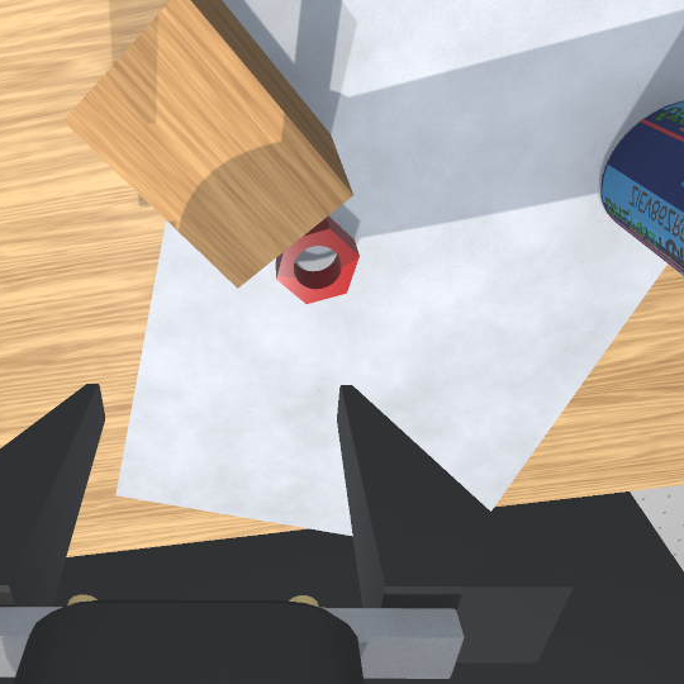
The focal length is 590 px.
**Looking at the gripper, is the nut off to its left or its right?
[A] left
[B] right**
B

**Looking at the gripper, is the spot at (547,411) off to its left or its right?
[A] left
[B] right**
B

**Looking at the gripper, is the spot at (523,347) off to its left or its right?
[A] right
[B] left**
A

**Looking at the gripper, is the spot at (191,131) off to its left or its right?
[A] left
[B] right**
A

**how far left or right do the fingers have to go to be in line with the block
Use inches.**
0.2 inches left

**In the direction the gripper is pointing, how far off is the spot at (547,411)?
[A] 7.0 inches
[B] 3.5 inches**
A

